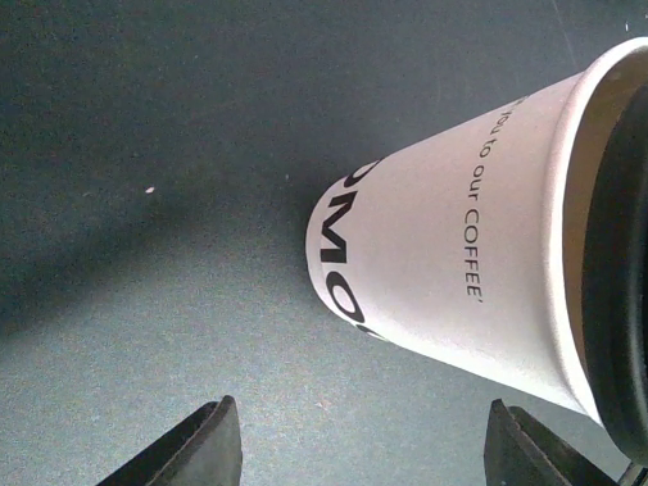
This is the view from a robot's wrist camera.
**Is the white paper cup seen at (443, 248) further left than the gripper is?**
no

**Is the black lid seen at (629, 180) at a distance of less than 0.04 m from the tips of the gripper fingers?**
no

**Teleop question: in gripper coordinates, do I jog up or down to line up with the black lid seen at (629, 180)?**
up

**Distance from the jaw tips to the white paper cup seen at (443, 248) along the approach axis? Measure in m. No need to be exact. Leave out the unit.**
0.03

